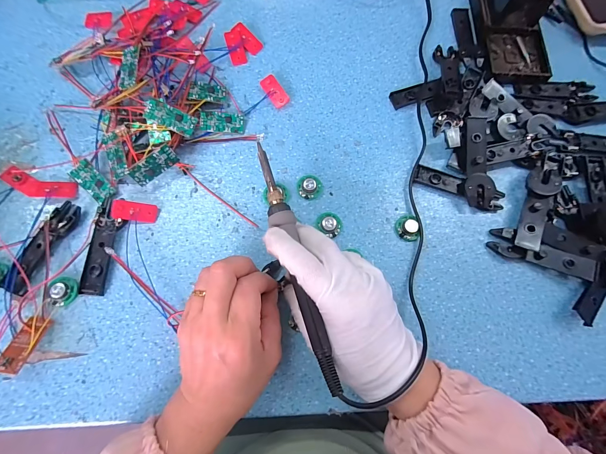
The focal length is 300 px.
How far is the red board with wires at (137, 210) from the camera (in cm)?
28.8
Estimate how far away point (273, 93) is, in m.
0.329
